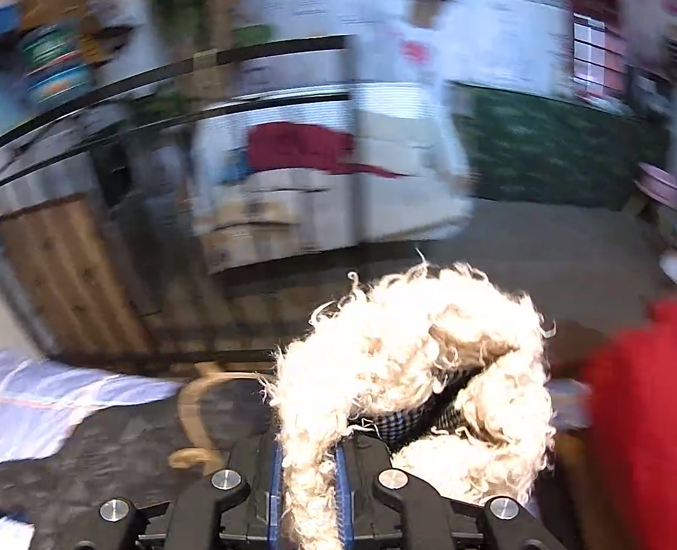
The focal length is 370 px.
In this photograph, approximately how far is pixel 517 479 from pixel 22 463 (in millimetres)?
641

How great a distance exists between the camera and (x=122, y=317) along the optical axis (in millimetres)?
1022

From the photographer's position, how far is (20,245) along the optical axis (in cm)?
87.2

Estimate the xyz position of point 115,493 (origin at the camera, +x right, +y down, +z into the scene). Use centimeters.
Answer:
(-30.0, 28.9, 36.0)

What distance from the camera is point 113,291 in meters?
0.96

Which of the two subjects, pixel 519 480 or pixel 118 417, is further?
pixel 118 417

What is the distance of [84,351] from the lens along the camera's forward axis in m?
1.12

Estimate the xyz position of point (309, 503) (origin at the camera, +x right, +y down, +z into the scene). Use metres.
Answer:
(-0.007, 0.064, 0.088)

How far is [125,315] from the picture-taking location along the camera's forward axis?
101.5 centimetres

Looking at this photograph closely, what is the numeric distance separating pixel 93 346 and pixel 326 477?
4.433ft

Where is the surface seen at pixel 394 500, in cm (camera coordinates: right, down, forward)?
(1.4, 5.0, 7.0)

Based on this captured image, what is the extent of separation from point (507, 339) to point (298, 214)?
52.45 inches

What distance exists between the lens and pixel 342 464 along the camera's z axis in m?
0.09

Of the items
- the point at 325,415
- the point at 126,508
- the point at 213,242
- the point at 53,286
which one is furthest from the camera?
the point at 213,242

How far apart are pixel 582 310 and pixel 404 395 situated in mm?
1541

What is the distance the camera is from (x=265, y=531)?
61mm

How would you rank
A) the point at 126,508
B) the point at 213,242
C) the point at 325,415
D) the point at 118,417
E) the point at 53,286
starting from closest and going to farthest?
the point at 126,508, the point at 325,415, the point at 118,417, the point at 53,286, the point at 213,242

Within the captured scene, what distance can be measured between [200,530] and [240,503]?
0.52 inches

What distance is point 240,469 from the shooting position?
80mm

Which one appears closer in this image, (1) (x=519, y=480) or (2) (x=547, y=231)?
(1) (x=519, y=480)

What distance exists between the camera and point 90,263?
2.984 ft

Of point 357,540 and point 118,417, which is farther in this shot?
point 118,417

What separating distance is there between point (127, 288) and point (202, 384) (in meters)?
0.70
